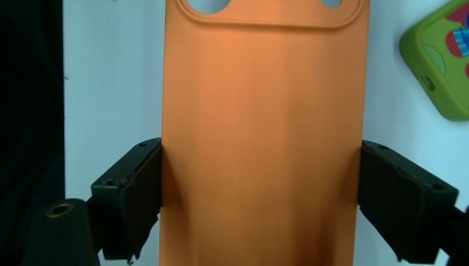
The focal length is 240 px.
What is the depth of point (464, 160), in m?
0.170
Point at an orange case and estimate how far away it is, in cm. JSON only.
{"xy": [266, 59], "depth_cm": 7.7}
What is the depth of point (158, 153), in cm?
7.8
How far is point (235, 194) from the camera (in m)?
0.079
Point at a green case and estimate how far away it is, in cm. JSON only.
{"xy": [435, 40], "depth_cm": 16.0}
